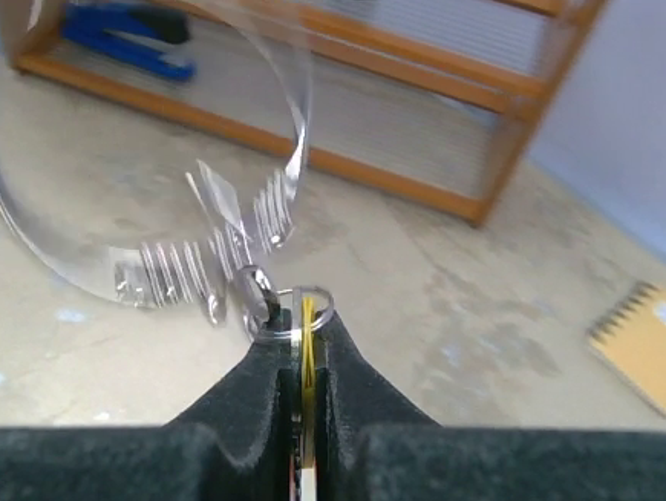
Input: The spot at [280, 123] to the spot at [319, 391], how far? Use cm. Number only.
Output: 53.9
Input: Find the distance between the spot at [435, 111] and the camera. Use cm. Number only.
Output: 66.1
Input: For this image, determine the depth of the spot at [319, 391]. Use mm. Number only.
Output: 96
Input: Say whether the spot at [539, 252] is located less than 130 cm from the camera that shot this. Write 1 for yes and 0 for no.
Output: 1
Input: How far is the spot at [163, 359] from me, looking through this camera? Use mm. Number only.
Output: 440
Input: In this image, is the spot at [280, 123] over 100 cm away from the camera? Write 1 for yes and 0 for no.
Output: 0
